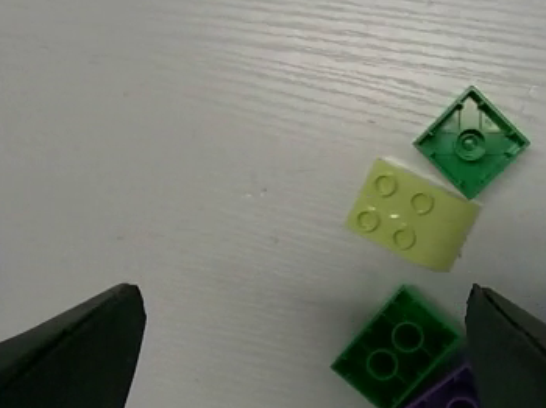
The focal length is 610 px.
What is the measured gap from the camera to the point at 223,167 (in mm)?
283

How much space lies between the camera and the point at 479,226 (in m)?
0.253

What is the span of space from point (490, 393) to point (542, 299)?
0.458 feet

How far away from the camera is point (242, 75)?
27.6 cm

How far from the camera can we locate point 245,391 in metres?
0.291

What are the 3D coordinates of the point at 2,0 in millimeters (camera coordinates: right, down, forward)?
(-128, -97, 307)

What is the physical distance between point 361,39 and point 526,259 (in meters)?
0.116

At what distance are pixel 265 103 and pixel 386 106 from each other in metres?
0.053

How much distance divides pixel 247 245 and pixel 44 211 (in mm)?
106

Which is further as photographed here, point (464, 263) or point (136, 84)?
point (136, 84)

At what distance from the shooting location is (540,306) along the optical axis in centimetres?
24.8

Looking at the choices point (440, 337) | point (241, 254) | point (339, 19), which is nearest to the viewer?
point (440, 337)

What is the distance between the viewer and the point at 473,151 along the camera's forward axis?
0.771ft

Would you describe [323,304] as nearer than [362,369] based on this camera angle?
No

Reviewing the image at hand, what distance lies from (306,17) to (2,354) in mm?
203

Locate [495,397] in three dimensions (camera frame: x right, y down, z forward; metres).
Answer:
(0.047, 0.041, 0.123)

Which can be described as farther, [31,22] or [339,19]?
[31,22]

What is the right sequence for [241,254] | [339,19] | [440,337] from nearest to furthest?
[440,337]
[339,19]
[241,254]

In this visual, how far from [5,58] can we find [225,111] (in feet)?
0.377

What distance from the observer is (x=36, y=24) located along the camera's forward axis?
30.3 cm

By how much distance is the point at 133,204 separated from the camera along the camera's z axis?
0.976 feet

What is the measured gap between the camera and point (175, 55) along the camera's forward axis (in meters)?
0.284

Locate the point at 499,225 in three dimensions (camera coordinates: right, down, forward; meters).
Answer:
(0.096, 0.009, 0.250)
